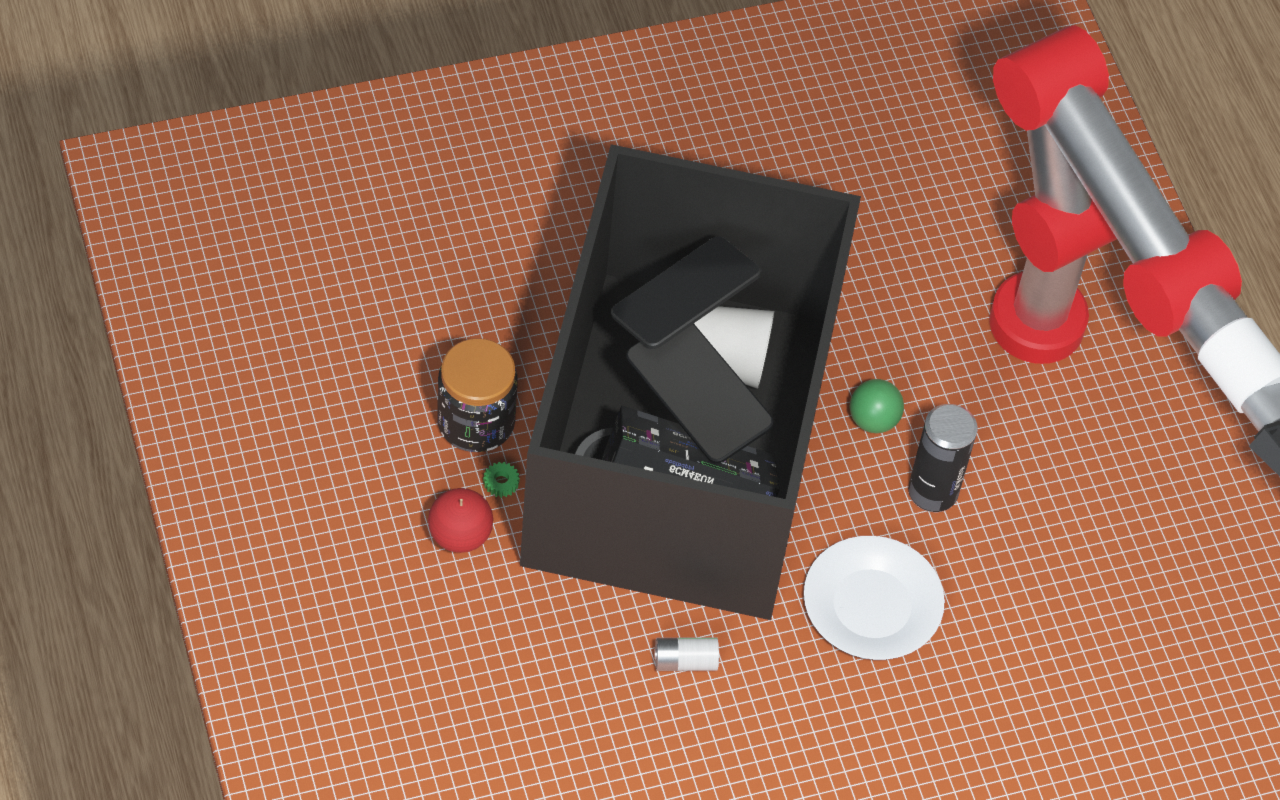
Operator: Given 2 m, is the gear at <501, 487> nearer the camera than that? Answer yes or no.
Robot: no
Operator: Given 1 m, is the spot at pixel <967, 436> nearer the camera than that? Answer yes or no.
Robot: no
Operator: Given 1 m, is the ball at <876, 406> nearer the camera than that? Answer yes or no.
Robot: no
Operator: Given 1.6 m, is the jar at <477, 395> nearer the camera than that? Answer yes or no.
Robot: no
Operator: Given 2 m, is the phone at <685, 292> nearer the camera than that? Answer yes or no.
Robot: no
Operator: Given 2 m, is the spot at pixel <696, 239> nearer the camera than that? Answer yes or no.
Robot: no
